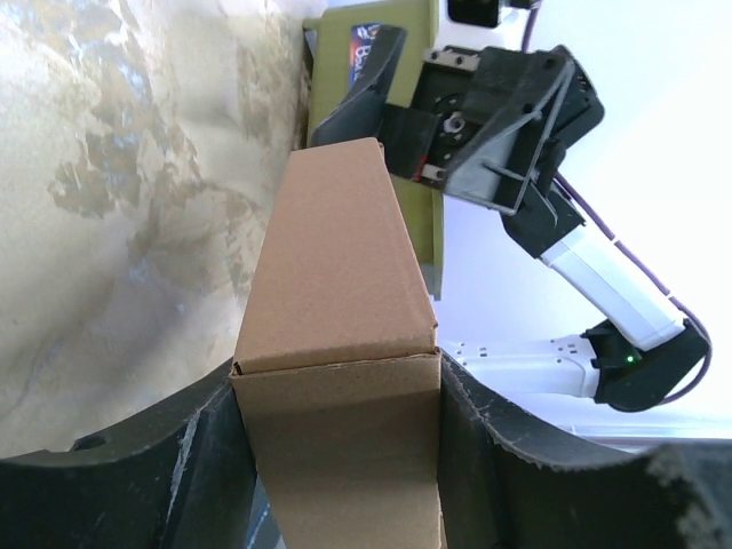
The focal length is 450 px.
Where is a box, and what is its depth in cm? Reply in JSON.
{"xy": [336, 372], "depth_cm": 10.4}
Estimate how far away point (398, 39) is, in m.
0.31
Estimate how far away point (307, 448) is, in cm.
11.7
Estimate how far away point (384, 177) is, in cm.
19.5
